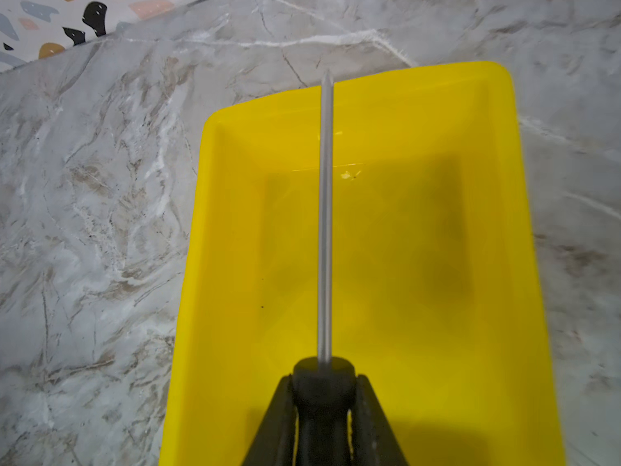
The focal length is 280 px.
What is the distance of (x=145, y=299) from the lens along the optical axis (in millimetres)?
261

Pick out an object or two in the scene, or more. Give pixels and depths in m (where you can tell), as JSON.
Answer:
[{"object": "open bin", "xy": [507, 116], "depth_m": 0.127}, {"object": "screwdriver", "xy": [324, 227]}]

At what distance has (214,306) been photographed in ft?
0.569

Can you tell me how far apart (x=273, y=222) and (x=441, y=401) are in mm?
168

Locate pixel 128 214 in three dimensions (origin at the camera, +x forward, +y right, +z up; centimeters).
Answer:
(29.2, -18.5, 1.8)

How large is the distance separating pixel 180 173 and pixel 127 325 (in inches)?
5.55

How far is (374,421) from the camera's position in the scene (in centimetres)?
7.0

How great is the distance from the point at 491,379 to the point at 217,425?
16.8cm

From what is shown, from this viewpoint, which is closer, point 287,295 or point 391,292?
point 391,292

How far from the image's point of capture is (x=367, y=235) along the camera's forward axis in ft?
0.680

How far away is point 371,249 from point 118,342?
23.9 centimetres

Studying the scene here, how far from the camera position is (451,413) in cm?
16.8

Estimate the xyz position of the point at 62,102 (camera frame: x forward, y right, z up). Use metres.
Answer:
(0.372, -0.319, 0.158)

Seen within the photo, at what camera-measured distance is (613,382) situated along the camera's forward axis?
14.9 centimetres

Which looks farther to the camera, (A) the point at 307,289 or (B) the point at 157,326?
(B) the point at 157,326

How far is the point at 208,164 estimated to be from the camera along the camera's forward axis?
0.178 metres

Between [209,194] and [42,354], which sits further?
[42,354]

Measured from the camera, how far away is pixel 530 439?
0.335 feet
